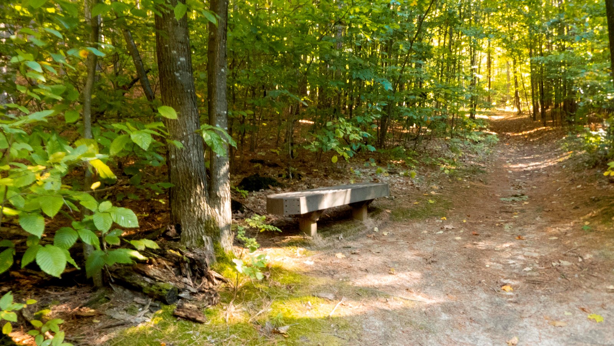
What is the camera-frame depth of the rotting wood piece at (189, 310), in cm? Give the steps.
Opposite edges: (173, 310), (206, 321)
Physical size parallel to the image plane ≈ 28.9 cm
Size in pixels = √((206 - 173)² + (321 - 310)²) = 35 px
Focal length ≈ 350 px
Distance from the camera = focal length × physical size / size in pixels = 350 × 28.9 / 35 = 289.0 cm
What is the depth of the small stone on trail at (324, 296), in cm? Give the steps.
Opposite edges: (315, 293), (334, 297)
Physical size parallel to the image plane ≈ 20.8 cm
Size in pixels = √((334 - 315)² + (297 - 293)²) = 19 px
Distance from the camera = focal length × physical size / size in pixels = 350 × 20.8 / 19 = 383.2 cm
